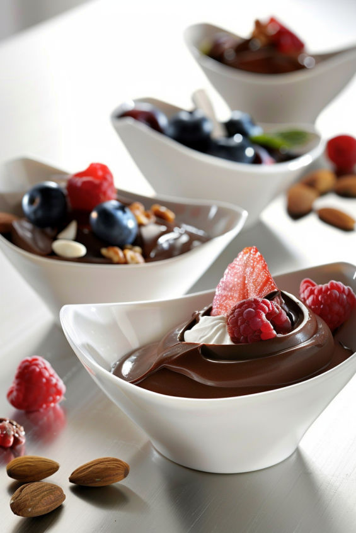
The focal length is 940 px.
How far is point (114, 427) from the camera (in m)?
0.351
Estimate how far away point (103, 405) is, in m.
0.365
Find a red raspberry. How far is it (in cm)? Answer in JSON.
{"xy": [256, 321], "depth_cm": 31.0}
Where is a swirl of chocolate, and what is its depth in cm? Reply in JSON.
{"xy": [236, 359], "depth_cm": 31.3}
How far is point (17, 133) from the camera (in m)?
0.626
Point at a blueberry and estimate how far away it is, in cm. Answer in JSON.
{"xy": [114, 223], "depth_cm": 40.0}
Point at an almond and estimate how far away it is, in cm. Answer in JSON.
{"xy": [100, 472], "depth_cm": 32.0}
